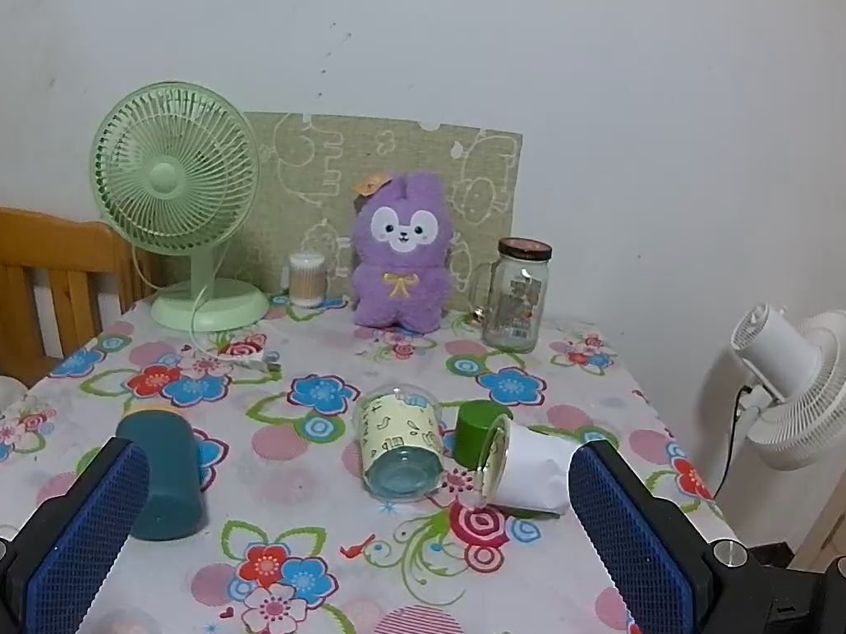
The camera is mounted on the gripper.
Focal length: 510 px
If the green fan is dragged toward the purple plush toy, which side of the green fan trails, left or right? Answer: left
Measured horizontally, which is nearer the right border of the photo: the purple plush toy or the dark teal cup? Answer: the purple plush toy
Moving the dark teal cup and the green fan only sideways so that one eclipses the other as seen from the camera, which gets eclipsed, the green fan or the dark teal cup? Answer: the green fan
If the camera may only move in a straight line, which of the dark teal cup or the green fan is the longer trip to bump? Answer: the green fan
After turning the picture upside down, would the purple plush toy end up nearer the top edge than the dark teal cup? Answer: no
